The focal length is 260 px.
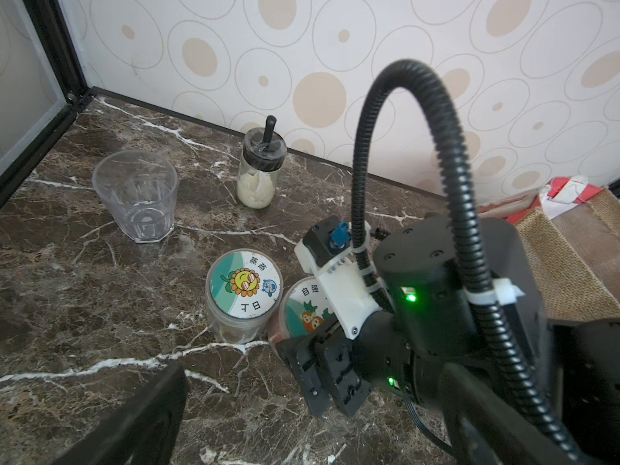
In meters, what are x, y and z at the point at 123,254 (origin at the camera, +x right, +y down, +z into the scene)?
(-0.244, 0.026, 0.343)

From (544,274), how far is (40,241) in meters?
0.577

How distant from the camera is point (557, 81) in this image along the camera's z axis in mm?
470

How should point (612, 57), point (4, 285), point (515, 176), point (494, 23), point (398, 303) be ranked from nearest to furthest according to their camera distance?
point (398, 303), point (4, 285), point (494, 23), point (612, 57), point (515, 176)

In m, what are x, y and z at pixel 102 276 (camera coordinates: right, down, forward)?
(-0.255, 0.050, 0.322)

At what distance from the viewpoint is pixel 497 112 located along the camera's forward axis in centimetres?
52.1

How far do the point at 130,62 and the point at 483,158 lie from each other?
75.0cm

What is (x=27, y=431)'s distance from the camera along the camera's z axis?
24.0cm

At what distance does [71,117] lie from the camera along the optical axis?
17.00 inches

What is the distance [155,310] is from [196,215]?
0.466 ft

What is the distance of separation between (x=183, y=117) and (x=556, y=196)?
0.640 meters

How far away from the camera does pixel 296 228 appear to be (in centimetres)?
45.7

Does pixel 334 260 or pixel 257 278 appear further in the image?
pixel 257 278

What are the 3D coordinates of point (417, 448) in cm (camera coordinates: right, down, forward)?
(14.2, 26.6, 34.1)

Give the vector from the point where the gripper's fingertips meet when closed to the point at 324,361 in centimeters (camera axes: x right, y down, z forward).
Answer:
(1.0, 4.5, 11.0)

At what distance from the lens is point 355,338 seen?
0.214 meters

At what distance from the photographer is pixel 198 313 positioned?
1.105 ft

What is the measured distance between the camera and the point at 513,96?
19.46 inches

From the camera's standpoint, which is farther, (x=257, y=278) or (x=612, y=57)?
(x=612, y=57)

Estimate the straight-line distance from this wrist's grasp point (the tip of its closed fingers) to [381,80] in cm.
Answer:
11.2

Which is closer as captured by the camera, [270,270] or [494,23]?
[270,270]

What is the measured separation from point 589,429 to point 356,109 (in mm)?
521

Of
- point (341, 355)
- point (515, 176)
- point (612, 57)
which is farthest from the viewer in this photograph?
point (515, 176)

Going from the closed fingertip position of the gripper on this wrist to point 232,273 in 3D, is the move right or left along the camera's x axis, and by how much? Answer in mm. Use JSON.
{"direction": "left", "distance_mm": 86}

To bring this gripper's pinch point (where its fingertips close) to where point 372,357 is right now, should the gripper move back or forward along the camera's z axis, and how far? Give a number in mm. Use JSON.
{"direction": "forward", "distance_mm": 103}

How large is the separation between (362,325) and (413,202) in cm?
45.8

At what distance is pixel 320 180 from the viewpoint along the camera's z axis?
1.769 ft
